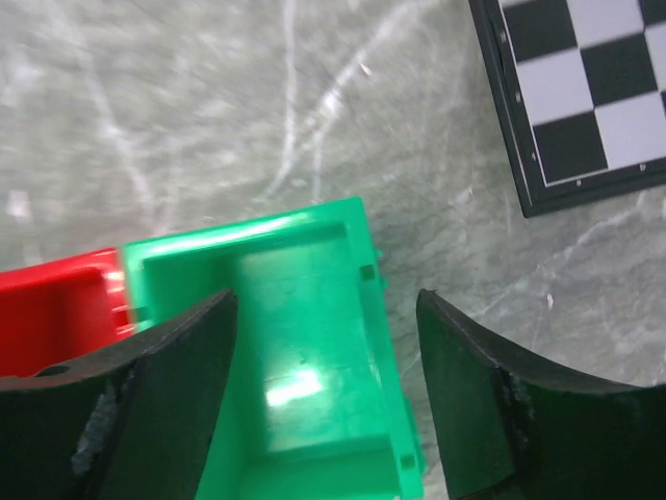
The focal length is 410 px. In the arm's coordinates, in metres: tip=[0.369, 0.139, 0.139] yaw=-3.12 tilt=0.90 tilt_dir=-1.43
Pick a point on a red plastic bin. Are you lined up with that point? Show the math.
Red plastic bin: pixel (63, 307)
Going straight down, the gripper lands at: (361, 280)
Error right in the picture: about -0.206 m
Error up in the picture: about -0.021 m
Picture right, in the arm's axes = (cos(yaw), sin(yaw)) = (cos(-3.12), sin(-3.12)) = (-1.000, -0.022)
Picture up, in the arm's axes = (-sin(yaw), cos(yaw)) = (0.022, -1.000)
Move = error right * picture right + error up * picture up = -0.206 * (-1.000, -0.022) + (-0.021) * (0.022, -1.000) = (0.206, 0.026) m
Goal = tip + move = (0.369, 0.139) + (0.206, 0.026) = (0.575, 0.165) m
Distance to move = sqrt(0.206^2 + 0.026^2) = 0.208 m
Lined up (within 0.02 m)? 0.208 >= 0.02, so no
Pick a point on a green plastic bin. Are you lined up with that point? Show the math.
Green plastic bin: pixel (315, 421)
Going straight down, the gripper lands at: (361, 280)
Error right in the picture: about -0.030 m
Error up in the picture: about -0.092 m
Picture right, in the arm's axes = (cos(yaw), sin(yaw)) = (cos(-3.12), sin(-3.12)) = (-1.000, -0.022)
Picture up, in the arm's axes = (-sin(yaw), cos(yaw)) = (0.022, -1.000)
Move = error right * picture right + error up * picture up = -0.030 * (-1.000, -0.022) + (-0.092) * (0.022, -1.000) = (0.028, 0.093) m
Goal = tip + move = (0.369, 0.139) + (0.028, 0.093) = (0.397, 0.232) m
Distance to move = sqrt(0.028^2 + 0.093^2) = 0.097 m
Lined up (within 0.02 m)? 0.097 >= 0.02, so no
